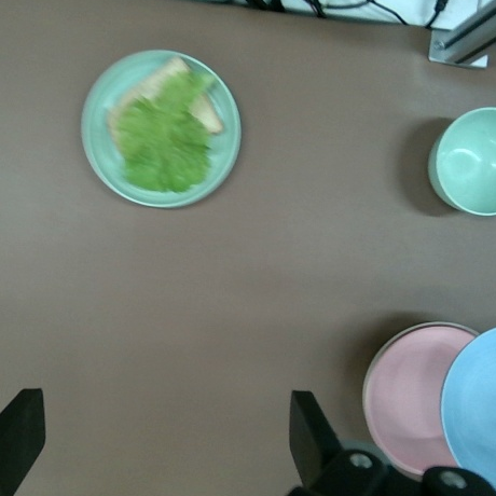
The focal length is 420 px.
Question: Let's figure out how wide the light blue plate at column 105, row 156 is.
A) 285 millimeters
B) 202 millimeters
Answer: B)

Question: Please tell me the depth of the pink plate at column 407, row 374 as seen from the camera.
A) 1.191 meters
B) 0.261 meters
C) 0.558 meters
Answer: C)

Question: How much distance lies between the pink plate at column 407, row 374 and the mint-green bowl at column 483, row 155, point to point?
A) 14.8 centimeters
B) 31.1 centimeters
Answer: B)

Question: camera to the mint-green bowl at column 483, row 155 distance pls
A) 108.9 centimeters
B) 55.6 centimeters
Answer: B)

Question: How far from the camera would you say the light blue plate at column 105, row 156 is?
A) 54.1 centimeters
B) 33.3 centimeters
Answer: A)

